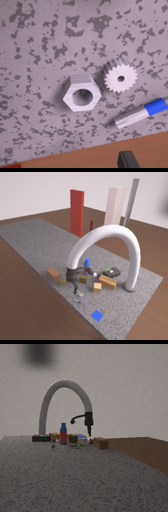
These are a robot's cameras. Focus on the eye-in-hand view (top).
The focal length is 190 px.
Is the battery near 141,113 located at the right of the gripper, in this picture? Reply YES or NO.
YES

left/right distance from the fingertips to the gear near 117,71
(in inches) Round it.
Right 2 in

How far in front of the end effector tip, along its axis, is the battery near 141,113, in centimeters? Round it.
Roughly 4 cm

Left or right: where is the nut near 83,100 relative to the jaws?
Right

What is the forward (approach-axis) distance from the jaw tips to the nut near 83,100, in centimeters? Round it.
Roughly 4 cm

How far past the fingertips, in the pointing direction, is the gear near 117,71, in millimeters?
Roughly 33 mm

